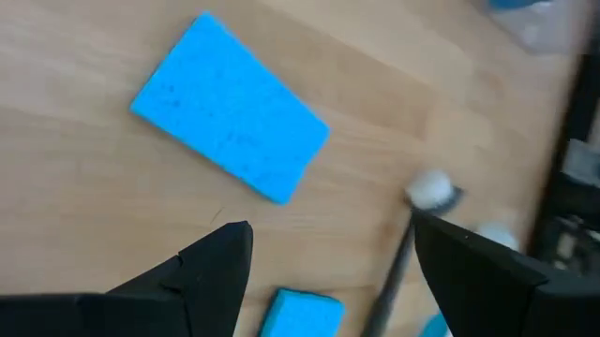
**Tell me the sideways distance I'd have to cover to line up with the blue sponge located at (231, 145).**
left 0.052 meters

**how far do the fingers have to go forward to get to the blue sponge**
0.074 meters

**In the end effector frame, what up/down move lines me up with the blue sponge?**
up 0.010 meters

